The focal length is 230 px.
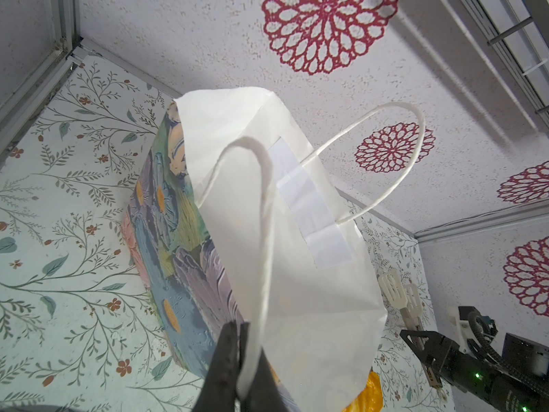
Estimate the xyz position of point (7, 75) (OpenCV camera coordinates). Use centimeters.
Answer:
(-41.8, -19.3, 29.6)

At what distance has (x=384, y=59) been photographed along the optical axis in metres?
0.452

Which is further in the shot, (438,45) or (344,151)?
(344,151)

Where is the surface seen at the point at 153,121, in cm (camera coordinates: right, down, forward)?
(-23.9, -15.6, 42.0)

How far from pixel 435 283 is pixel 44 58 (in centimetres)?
124.2

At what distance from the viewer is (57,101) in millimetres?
322

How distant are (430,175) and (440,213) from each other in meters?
0.231

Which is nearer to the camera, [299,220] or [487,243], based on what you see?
[299,220]

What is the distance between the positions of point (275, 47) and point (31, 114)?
16.66 inches

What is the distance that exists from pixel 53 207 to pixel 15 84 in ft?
0.758

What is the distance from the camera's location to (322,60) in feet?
1.487

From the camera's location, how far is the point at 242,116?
19.9 cm

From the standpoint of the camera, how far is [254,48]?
1.419ft

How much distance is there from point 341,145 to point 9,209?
66.3cm

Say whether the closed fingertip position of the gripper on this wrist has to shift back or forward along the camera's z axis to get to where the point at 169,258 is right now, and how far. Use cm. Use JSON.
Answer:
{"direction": "forward", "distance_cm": 7.5}

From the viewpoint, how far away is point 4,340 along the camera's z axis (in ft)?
0.702

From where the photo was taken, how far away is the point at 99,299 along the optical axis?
28.1cm

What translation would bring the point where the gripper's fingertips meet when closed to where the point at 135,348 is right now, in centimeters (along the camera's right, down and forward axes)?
(-17.6, 13.4, 19.8)

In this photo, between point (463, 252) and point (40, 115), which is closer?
point (40, 115)

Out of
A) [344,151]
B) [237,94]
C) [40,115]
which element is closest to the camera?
[237,94]

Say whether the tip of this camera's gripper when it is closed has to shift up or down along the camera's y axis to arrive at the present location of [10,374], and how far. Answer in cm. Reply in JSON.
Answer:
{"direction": "down", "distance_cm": 12.6}

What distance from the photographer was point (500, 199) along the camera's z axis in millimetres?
792

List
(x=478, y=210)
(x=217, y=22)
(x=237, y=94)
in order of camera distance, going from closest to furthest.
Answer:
(x=237, y=94), (x=217, y=22), (x=478, y=210)

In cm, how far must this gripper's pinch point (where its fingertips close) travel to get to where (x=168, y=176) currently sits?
9.7

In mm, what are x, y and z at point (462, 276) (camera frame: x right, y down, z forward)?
(613, 220, 866)

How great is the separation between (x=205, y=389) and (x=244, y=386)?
0.035 ft

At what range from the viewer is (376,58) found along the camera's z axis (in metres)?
0.452
